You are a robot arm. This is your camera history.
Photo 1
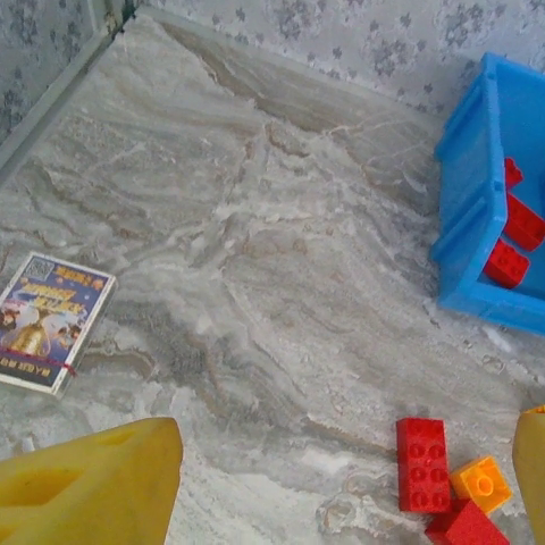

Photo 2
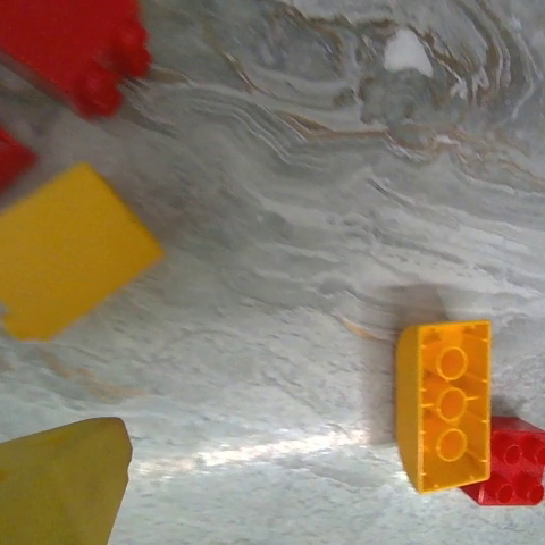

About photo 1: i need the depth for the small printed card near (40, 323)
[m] About 0.291 metres.
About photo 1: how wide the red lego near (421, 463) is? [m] About 0.036 metres.
